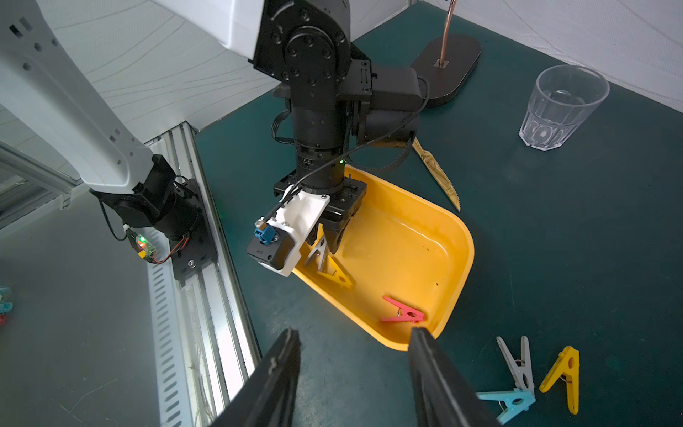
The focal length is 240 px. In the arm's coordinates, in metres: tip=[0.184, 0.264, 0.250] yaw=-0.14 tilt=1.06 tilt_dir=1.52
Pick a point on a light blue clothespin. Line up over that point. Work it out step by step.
Light blue clothespin: at (512, 401)
Where the gripper would land: (380, 372)
Offset right in the picture ≈ 0.137 m
Offset up in the picture ≈ -0.024 m
Picture right, in the arm's axes = (cos(yaw), sin(yaw)) = (cos(-0.14), sin(-0.14)) = (0.990, -0.140)
Picture up, in the arm's axes = (-sin(yaw), cos(yaw)) = (0.140, 0.990)
Move = offset right * picture right + offset up * picture up = 0.137 * (0.990, -0.140) + (-0.024) * (0.140, 0.990) = (0.132, -0.043) m
Goal = tip + move = (0.184, 0.264) + (0.132, -0.043) = (0.316, 0.221) m
Distance to move = sqrt(0.132^2 + (-0.043)^2) = 0.139 m
Lined up before moving (within 0.02 m)? 0.139 >= 0.02, so no
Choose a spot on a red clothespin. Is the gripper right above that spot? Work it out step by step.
Red clothespin: at (405, 312)
Where the gripper would land: (380, 372)
Offset right in the picture ≈ 0.038 m
Offset up in the picture ≈ 0.062 m
Picture right, in the arm's axes = (cos(yaw), sin(yaw)) = (cos(-0.14), sin(-0.14)) = (0.990, -0.140)
Picture up, in the arm's axes = (-sin(yaw), cos(yaw)) = (0.140, 0.990)
Move = offset right * picture right + offset up * picture up = 0.038 * (0.990, -0.140) + 0.062 * (0.140, 0.990) = (0.046, 0.056) m
Goal = tip + move = (0.184, 0.264) + (0.046, 0.056) = (0.230, 0.320) m
Distance to move = sqrt(0.046^2 + 0.056^2) = 0.072 m
Lined up (within 0.02 m)? 0.072 >= 0.02, so no
